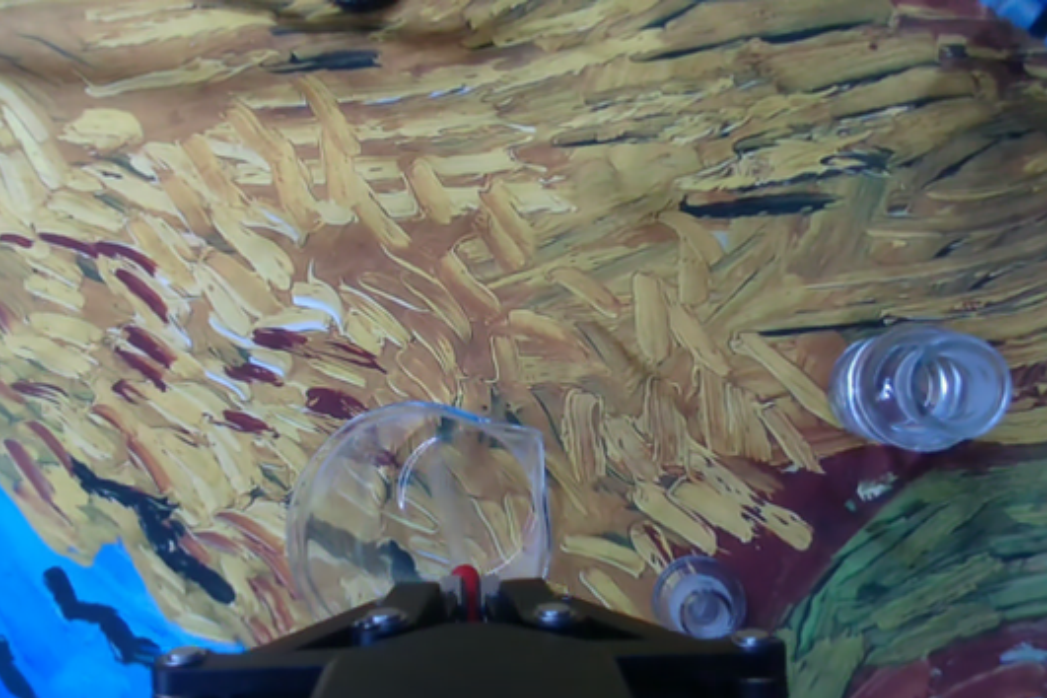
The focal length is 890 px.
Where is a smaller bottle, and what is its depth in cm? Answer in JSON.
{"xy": [919, 385], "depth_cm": 31.3}
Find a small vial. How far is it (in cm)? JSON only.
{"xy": [700, 598], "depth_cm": 37.7}
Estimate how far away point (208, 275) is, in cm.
41.1
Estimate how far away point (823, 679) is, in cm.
37.2
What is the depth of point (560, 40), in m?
0.399
